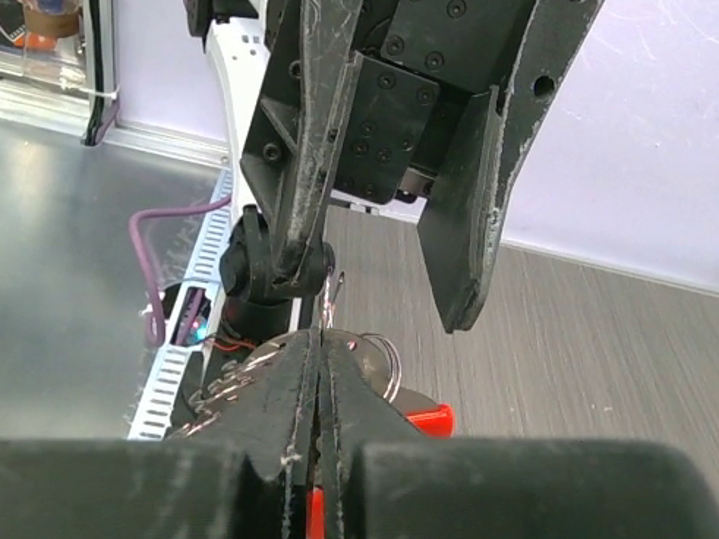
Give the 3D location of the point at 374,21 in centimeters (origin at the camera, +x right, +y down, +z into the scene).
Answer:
(0.5, -8.4, 19.4)

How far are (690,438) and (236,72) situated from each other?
0.60 meters

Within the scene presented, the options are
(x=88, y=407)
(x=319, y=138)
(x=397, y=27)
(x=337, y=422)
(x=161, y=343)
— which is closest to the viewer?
(x=337, y=422)

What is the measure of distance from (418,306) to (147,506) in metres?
0.64

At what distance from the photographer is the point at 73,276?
557 mm

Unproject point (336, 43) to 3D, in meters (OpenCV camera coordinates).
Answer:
(-0.007, -0.065, 0.166)

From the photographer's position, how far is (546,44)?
18.3 centimetres

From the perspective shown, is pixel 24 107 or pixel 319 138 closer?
pixel 319 138

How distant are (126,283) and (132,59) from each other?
0.30 metres

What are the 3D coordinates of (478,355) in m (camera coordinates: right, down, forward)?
(0.129, 0.094, 0.636)

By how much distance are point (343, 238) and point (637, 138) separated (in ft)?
1.32

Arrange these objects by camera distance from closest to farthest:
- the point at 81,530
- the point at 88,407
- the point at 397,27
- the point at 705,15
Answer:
the point at 81,530, the point at 397,27, the point at 88,407, the point at 705,15

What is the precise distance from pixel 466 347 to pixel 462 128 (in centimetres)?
46.3

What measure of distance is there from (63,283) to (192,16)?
0.28m

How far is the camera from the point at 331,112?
0.522 ft

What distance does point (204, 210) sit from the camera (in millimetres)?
667

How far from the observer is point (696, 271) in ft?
2.98

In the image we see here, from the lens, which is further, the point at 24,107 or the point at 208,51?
the point at 24,107

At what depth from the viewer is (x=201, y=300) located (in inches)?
22.95

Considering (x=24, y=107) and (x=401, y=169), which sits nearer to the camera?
(x=401, y=169)

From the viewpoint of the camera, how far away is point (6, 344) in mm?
483

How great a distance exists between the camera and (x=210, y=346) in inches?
21.28

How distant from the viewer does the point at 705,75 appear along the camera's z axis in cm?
70.0
